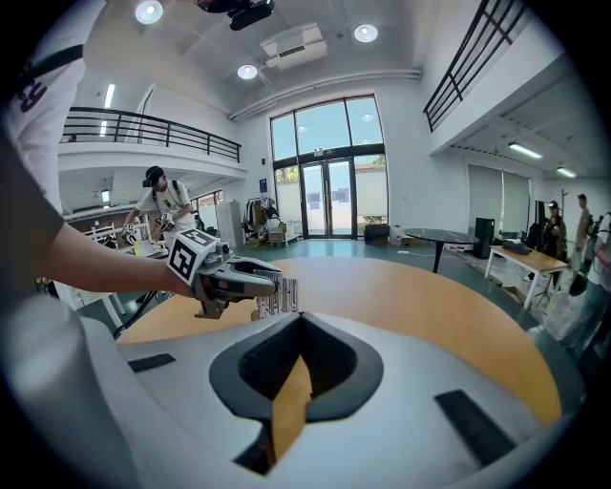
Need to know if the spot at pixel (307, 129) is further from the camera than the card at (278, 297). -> yes
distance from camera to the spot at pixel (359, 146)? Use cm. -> 326.0 centimetres
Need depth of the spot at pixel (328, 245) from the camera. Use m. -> 3.569 metres
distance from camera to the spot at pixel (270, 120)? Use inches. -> 149.2 inches
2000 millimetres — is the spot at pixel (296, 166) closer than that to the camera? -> no
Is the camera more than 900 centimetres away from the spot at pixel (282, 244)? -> no
